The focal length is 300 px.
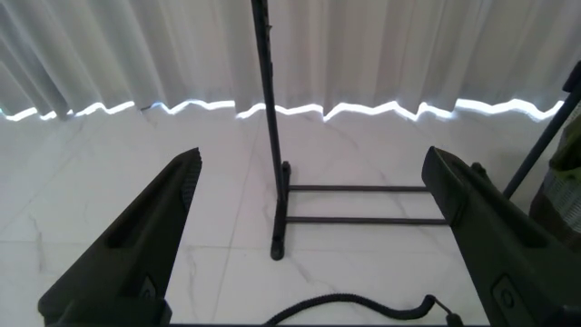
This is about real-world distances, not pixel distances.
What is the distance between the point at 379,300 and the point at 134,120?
1.369 m

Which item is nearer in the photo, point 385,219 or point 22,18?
point 385,219

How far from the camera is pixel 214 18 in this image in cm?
124.0

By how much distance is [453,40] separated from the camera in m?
1.247

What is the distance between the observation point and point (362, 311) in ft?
2.498

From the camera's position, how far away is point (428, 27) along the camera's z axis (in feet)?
3.984

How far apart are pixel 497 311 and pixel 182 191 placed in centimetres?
18.2

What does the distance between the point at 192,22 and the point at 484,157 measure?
52.70 inches

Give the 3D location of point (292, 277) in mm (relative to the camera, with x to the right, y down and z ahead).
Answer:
(9, 326, 843)

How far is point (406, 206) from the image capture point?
1011mm

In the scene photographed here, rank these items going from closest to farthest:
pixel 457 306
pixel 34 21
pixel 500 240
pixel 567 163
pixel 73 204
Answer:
1. pixel 500 240
2. pixel 567 163
3. pixel 457 306
4. pixel 73 204
5. pixel 34 21

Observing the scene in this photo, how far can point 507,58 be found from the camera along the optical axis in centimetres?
128.5

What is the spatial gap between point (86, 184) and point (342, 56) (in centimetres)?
120.0

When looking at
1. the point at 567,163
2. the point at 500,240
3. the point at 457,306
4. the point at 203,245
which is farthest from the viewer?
the point at 203,245

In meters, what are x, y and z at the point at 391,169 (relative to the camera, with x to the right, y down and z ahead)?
(0.398, 0.022, 1.149)

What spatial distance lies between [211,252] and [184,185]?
2.580ft

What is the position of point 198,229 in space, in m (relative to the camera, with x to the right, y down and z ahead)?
(-0.306, 0.219, 0.982)

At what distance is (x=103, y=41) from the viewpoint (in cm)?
129.8

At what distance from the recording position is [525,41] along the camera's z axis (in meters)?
1.235

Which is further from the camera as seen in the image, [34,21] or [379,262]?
[34,21]

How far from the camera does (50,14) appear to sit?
4.041 ft

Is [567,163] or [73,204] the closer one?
[567,163]

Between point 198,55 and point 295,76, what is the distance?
18.18 inches
